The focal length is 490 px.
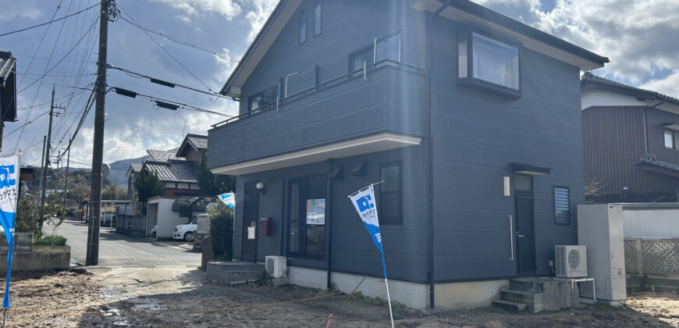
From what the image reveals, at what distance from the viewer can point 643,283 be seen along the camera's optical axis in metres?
12.6

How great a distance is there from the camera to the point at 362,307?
9203 mm

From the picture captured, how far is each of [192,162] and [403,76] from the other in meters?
30.3

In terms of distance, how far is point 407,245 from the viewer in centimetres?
903

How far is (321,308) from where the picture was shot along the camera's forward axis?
9203 millimetres

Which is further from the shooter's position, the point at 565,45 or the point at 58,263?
the point at 58,263

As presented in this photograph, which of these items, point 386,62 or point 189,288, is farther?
point 189,288

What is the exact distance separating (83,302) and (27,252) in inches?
207

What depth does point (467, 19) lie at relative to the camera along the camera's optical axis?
9.96 metres

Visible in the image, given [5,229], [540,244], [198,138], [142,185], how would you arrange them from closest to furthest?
1. [5,229]
2. [540,244]
3. [142,185]
4. [198,138]

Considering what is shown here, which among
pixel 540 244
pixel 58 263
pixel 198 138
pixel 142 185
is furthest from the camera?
pixel 198 138

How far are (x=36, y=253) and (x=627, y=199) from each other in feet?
66.9

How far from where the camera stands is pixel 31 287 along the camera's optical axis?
36.8 ft

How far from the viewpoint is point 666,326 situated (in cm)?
860

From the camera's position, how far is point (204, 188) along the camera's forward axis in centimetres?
3059

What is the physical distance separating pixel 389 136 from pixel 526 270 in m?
4.43

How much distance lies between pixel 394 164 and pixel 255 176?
5690 mm

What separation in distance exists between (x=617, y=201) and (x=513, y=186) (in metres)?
11.6

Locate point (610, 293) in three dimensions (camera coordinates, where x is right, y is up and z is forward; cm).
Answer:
(561, -267, 1023)

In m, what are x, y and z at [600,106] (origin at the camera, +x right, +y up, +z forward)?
(10.68, 2.35, 20.23)

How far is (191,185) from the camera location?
1358 inches

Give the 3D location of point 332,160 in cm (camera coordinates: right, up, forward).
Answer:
(-15, 8, 1099)
